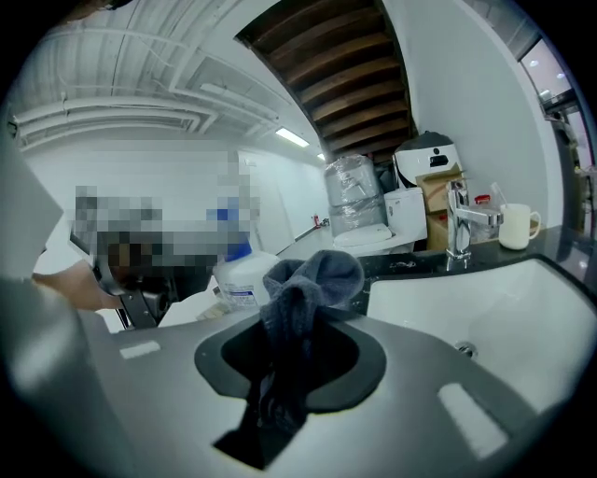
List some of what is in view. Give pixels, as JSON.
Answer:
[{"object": "dispenser", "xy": [240, 277]}, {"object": "bunched dark grey cloth", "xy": [304, 289]}]

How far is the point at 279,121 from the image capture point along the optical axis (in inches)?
88.61

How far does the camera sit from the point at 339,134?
1691mm

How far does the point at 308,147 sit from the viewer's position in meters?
3.882

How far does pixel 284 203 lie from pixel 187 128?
86.22 inches

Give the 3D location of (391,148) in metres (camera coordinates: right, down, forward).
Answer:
(1.451, -1.290, 1.710)

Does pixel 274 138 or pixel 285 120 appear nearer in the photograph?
pixel 285 120

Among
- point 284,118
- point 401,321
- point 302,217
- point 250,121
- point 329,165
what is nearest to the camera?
point 401,321

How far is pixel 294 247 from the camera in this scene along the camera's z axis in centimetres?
307.6

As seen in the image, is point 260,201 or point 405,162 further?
point 260,201

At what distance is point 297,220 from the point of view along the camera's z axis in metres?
3.321

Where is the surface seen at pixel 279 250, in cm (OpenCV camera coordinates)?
(-31.7, 32.5, 269.9)

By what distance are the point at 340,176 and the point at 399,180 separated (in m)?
0.563

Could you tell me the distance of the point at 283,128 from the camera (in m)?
2.202

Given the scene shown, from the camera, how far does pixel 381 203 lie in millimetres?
1127

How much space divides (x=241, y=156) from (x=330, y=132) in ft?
5.032

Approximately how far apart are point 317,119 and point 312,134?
211.3 centimetres

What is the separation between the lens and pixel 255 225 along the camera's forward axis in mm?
2289
